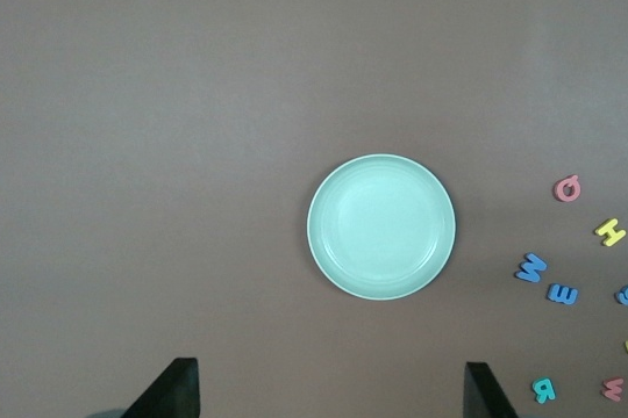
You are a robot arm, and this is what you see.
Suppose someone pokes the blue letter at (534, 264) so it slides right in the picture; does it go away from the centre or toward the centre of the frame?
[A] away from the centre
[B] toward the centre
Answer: A
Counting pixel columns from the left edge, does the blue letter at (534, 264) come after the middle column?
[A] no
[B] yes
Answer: B
